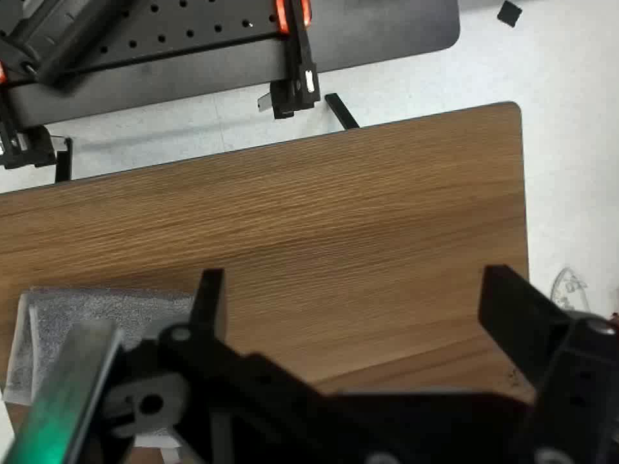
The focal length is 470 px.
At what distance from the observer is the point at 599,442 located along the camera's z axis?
0.075 metres

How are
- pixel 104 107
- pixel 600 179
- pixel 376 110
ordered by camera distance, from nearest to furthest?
pixel 104 107
pixel 376 110
pixel 600 179

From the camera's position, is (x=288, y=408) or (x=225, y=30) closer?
(x=288, y=408)

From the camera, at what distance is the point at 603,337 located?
4.60 inches

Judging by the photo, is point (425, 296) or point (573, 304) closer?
point (425, 296)

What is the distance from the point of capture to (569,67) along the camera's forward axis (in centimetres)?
137.3

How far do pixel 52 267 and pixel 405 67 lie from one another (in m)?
1.059

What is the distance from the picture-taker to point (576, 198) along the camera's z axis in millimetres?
1467

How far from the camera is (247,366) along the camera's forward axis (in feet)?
0.307

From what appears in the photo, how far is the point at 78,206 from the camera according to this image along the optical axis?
0.464m

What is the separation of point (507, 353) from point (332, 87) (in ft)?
3.810

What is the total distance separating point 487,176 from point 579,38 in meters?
1.056

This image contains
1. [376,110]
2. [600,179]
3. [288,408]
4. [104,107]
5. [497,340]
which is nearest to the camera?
[288,408]

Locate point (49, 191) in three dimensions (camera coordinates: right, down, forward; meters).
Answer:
(-0.258, -0.040, 0.454)

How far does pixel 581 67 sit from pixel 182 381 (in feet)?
5.187

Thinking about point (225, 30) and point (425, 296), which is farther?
point (425, 296)

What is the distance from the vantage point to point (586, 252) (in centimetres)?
152.0

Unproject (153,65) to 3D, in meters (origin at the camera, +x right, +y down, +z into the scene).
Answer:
(-0.148, -0.158, 0.439)

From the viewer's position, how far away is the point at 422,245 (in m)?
0.575

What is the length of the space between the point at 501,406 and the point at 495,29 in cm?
141.3

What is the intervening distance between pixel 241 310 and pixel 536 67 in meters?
1.206

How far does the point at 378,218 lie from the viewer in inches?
21.78

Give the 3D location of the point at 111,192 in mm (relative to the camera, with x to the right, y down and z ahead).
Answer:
(-202, -40, 470)
